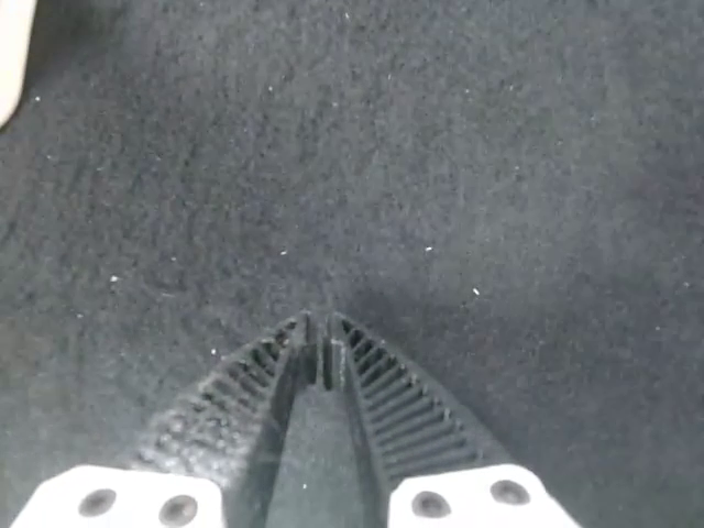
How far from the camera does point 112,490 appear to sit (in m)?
0.075

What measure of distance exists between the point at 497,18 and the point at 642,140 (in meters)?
0.053

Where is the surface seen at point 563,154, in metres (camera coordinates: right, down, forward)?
(0.060, -0.028, 0.139)

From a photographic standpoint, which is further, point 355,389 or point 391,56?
point 391,56

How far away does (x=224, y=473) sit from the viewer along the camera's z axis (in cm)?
8.3

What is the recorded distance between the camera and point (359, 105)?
14.5cm

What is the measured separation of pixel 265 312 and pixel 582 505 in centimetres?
9.8

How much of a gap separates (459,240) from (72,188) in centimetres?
11.5

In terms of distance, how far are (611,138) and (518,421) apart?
0.081 meters

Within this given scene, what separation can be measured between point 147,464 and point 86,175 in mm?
100

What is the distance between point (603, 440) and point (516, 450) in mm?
23

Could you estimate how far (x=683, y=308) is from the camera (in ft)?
0.439

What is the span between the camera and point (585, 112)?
13.9cm

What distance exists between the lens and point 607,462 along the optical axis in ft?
0.431

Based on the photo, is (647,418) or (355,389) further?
(647,418)

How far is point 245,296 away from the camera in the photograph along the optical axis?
14.0cm

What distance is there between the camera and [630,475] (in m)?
0.131

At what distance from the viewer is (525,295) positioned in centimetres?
13.6

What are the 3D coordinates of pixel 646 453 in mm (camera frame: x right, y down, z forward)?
(79, 52, 131)

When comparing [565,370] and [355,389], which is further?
[565,370]

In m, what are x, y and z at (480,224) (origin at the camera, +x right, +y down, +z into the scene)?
(0.037, -0.009, 0.138)
